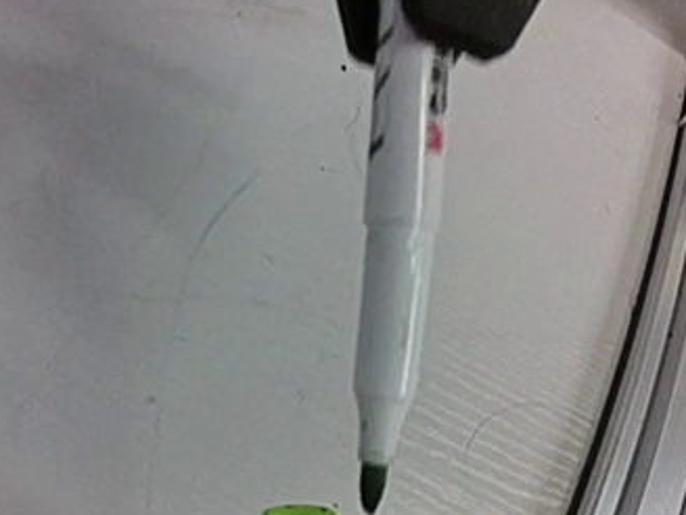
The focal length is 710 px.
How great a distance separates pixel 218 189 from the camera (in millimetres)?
272

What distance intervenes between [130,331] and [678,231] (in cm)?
25.1

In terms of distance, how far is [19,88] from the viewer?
26.9 centimetres

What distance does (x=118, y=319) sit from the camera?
0.238m

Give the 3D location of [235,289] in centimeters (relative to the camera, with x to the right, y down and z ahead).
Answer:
(-3.9, 1.2, 25.5)

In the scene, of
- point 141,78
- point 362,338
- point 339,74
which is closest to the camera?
point 362,338

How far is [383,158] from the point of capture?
8.7 cm

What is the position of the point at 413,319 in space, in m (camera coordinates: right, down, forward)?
(0.008, 0.007, 0.084)

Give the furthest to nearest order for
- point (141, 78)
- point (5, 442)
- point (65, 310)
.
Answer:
point (141, 78)
point (65, 310)
point (5, 442)

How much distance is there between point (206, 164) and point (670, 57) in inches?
11.62

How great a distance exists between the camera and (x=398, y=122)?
0.283ft

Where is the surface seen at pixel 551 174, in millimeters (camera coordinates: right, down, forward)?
(97, -39, 321)

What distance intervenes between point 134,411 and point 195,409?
0.020 metres

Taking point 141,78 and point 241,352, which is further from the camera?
point 141,78

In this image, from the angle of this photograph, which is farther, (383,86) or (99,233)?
(99,233)

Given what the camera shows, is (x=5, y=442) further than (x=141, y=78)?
No

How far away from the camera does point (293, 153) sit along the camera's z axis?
28.8cm

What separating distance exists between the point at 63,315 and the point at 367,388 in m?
0.180

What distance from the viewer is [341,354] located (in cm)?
25.4

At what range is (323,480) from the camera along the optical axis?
232mm

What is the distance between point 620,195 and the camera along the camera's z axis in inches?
12.94

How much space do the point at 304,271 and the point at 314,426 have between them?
59 mm

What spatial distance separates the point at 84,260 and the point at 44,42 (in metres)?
0.109
